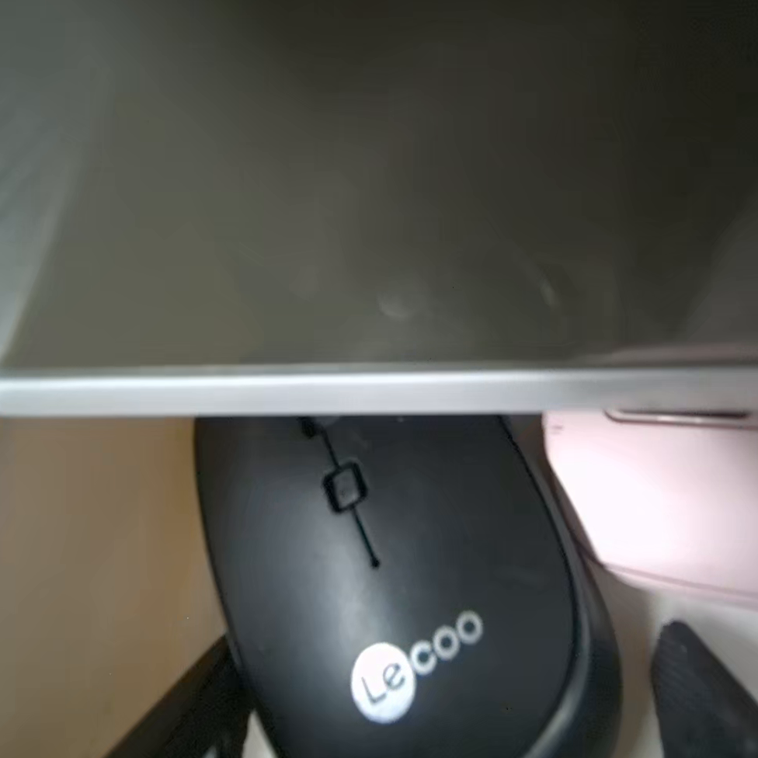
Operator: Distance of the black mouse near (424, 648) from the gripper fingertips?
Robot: It's 0.3in.
